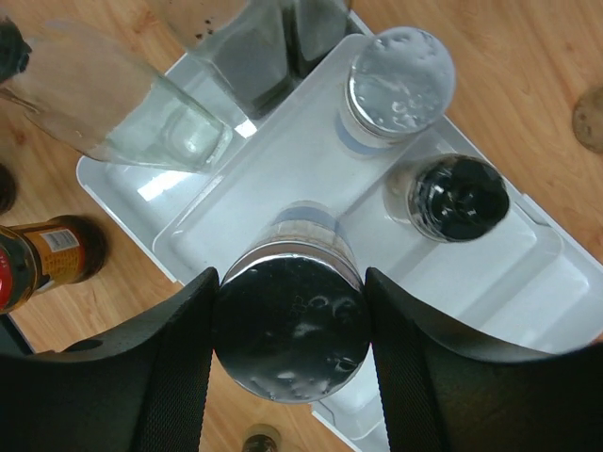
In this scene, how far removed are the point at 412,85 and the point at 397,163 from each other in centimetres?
15.7

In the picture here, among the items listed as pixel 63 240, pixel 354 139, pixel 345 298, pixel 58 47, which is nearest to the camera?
pixel 345 298

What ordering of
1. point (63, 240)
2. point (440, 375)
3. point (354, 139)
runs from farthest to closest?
point (63, 240), point (354, 139), point (440, 375)

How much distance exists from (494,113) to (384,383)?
1.051 ft

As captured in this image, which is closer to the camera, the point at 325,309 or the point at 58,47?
the point at 325,309

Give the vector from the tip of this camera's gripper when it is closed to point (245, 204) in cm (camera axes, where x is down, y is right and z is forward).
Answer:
(-3.9, -4.9, 20.3)

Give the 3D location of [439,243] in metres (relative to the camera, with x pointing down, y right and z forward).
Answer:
(0.018, 0.136, 0.350)

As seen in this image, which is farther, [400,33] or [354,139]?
[354,139]

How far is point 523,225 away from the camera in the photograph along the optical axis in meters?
0.344

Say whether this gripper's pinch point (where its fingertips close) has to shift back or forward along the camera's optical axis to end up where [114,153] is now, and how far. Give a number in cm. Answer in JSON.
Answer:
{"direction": "forward", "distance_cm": 4.3}

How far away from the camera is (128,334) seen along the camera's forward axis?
0.079 metres

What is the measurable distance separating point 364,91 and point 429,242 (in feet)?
0.659

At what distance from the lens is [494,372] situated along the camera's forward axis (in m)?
0.049

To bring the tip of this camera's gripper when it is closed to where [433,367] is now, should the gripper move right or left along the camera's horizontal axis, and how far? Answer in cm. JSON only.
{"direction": "right", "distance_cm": 2.7}

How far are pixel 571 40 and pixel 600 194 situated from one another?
0.146 meters

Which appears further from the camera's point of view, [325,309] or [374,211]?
[374,211]

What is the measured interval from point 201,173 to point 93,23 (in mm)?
178

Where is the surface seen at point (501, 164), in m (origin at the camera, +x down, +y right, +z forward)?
(-0.057, 0.195, 0.345)

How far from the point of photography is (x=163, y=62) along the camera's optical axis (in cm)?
34.6

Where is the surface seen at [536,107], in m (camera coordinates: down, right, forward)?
(-0.109, 0.224, 0.338)

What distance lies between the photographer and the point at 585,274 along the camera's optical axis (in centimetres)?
34.0

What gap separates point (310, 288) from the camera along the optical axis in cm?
12.0

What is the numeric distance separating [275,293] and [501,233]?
304 millimetres

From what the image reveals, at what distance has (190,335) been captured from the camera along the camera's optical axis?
9.6 cm

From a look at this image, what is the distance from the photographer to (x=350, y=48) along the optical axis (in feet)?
1.031

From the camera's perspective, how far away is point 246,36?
18.1 cm

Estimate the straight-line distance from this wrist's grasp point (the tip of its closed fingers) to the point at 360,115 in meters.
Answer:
0.099
